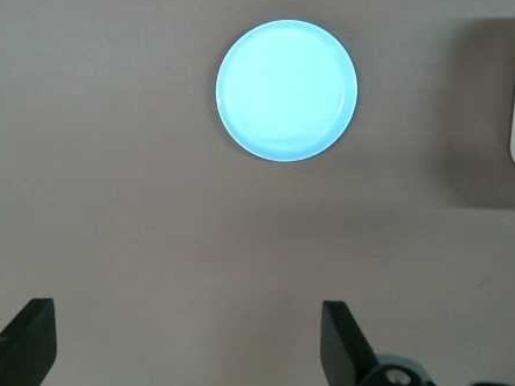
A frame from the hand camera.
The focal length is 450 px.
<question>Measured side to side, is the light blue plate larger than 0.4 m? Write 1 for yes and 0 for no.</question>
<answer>0</answer>
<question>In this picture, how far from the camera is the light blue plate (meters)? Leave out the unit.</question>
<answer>0.611</answer>
